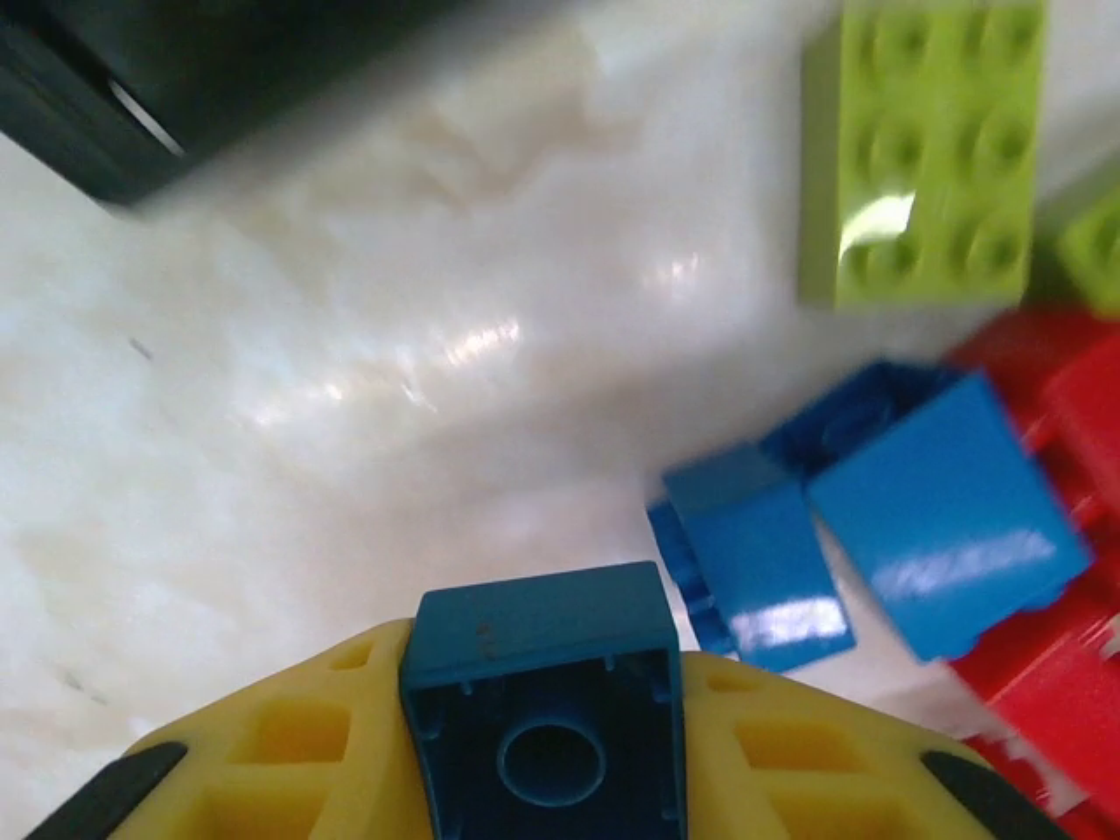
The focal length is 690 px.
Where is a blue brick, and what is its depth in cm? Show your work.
Position in the image: (543, 681)
Endpoints: (407, 713), (682, 700)
Span in the image = sqrt((682 - 407)^2 + (713 - 700)^2) = 275 px
Real span: about 3.0 cm
Distance = focal length * real span / span in the image = 690 * 3.0 / 275 = 7.5 cm
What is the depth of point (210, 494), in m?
0.145
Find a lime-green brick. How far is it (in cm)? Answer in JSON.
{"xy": [919, 97], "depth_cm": 10.8}
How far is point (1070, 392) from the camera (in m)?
0.105
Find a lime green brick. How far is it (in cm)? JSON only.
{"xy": [1078, 219], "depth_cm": 11.3}
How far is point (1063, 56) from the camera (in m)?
0.124
